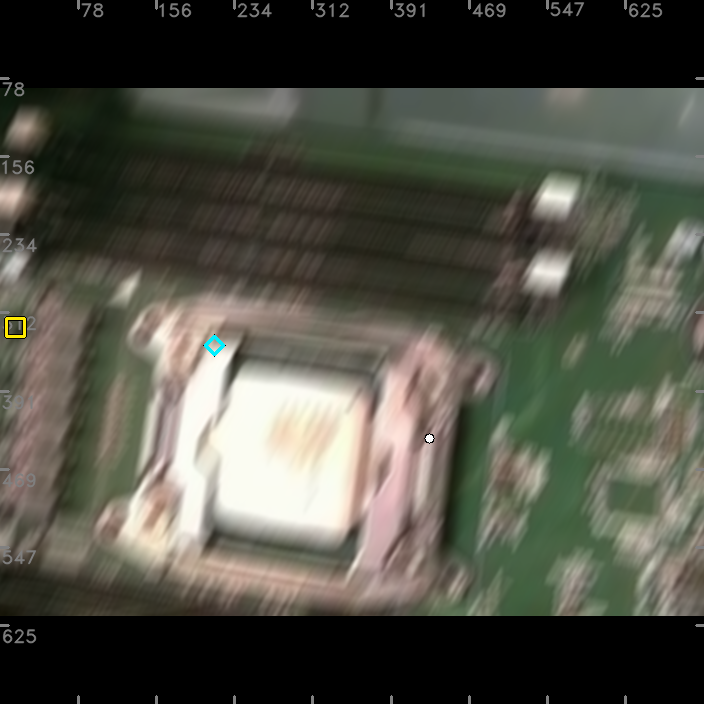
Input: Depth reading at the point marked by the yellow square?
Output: 23.4 cm
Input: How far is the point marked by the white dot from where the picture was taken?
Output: 22.6 cm
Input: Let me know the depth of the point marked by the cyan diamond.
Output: 22.7 cm
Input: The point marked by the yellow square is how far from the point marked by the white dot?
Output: 12.4 cm
